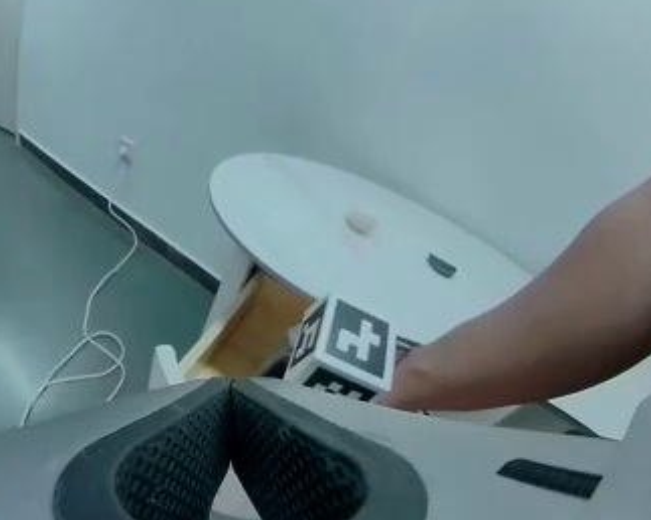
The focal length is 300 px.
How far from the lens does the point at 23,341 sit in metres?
0.664

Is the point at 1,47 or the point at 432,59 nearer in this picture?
the point at 432,59

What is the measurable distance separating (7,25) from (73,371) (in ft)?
7.451

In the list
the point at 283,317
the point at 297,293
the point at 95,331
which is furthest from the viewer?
the point at 95,331

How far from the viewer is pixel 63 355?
0.725 meters

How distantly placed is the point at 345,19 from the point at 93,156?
1328 millimetres

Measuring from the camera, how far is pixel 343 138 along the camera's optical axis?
0.874m

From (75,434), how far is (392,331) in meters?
0.239

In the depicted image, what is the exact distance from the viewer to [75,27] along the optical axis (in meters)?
0.882

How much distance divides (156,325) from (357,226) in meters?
0.876

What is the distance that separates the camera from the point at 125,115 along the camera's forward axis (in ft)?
3.376

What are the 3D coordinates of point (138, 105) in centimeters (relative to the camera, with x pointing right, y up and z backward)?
(-74.0, 64.8, -99.4)

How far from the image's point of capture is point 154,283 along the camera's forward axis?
1.139 m

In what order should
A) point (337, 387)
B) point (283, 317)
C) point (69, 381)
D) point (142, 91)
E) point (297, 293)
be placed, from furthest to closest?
point (142, 91), point (69, 381), point (283, 317), point (297, 293), point (337, 387)

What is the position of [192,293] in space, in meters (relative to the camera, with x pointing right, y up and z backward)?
(-0.552, -0.151, -1.205)

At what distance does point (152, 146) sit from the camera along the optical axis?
3.478ft

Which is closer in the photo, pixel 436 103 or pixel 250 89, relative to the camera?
pixel 436 103

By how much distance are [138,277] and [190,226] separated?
32.0 cm

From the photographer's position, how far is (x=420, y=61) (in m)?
0.737

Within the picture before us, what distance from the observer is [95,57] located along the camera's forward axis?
934 millimetres

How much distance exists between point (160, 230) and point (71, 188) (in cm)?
72.8

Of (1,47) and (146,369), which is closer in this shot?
(146,369)

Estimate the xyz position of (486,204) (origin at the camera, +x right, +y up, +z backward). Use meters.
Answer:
(0.452, 0.143, -0.851)
